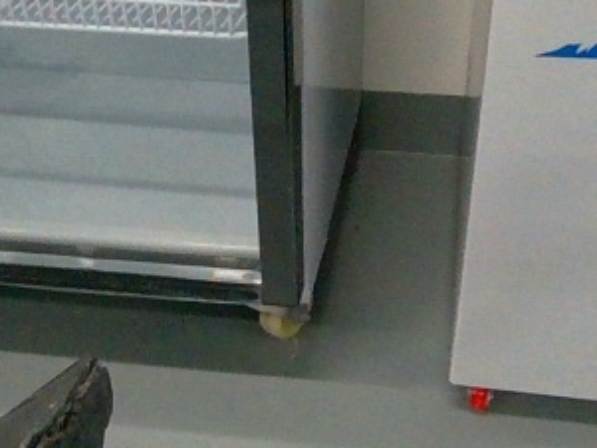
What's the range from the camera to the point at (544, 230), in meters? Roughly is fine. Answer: 0.65 meters.
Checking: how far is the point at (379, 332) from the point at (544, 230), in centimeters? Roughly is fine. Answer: 31 centimeters.
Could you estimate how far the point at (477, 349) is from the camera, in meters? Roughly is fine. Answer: 0.72 meters.
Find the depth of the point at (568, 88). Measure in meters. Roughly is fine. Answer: 0.58 meters.
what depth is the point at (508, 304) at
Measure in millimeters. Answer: 692 millimeters.
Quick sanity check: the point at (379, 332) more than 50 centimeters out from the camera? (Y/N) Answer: Y.
